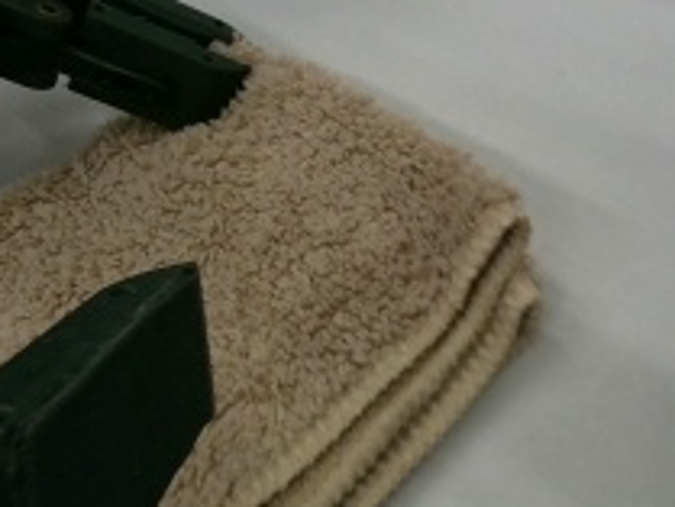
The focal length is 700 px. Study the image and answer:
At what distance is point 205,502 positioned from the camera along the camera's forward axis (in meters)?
0.13

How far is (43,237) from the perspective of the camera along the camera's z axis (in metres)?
0.19

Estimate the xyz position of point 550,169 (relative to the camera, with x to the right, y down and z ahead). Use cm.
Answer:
(5.0, -2.0, 16.0)

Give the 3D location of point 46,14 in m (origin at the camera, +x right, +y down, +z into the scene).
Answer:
(-0.065, -0.055, 0.174)

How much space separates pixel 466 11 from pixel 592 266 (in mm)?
94

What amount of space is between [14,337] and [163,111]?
0.07 meters

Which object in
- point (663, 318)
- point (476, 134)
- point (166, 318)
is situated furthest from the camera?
point (476, 134)

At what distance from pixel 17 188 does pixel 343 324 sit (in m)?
0.10

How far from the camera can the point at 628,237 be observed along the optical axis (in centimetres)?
14.3

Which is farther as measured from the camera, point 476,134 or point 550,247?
point 476,134

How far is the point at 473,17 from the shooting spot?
0.20 metres

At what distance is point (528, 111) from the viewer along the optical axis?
17.1cm

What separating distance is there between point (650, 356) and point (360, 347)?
0.185ft

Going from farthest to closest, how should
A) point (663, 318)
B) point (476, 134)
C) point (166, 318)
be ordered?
point (476, 134)
point (663, 318)
point (166, 318)

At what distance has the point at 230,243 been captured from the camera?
164mm

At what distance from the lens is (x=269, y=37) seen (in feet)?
0.74

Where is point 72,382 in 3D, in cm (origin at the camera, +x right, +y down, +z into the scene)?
(-2.4, 1.2, 7.1)

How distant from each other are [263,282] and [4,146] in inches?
5.20

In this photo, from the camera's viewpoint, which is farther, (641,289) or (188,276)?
(641,289)

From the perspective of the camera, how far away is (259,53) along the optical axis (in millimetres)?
195

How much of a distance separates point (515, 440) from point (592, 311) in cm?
3.1

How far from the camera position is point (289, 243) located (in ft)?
0.52

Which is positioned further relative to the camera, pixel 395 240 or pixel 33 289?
pixel 33 289
